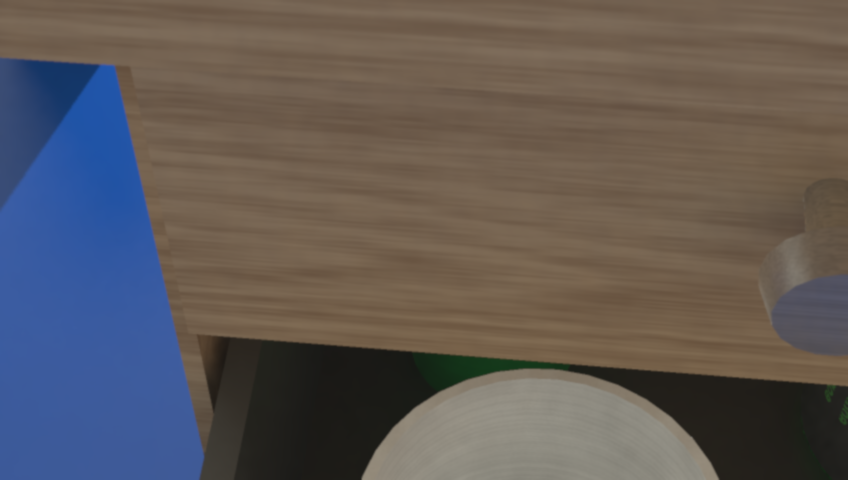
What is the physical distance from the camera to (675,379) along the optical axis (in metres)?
0.49

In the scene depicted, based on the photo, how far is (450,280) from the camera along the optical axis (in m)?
0.32

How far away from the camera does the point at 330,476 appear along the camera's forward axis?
47.1 centimetres

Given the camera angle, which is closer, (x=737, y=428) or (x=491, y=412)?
(x=491, y=412)

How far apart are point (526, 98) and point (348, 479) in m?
0.22

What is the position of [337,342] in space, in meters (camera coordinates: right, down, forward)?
(-0.019, 0.023, 0.341)

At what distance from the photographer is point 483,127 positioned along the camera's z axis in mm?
282

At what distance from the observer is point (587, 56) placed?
0.20m

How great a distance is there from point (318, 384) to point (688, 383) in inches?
4.64

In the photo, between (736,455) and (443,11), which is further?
(736,455)

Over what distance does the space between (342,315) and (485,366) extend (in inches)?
5.24

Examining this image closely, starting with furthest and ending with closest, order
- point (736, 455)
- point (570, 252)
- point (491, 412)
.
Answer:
point (736, 455) > point (491, 412) > point (570, 252)

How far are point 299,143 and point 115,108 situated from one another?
1.614 ft

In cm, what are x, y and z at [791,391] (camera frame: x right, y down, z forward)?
(11.6, 4.8, 48.9)

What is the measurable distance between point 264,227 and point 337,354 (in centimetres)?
19.2

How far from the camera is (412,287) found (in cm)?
32.2

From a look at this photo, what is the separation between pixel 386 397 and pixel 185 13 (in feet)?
0.98

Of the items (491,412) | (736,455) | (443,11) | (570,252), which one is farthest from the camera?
(736,455)

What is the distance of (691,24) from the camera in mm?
194

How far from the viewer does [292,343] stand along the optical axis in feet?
1.42

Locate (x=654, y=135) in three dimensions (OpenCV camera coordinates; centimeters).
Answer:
(4.2, -1.9, 27.9)

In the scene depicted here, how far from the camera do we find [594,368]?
495 millimetres

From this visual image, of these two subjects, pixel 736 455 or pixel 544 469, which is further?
pixel 736 455
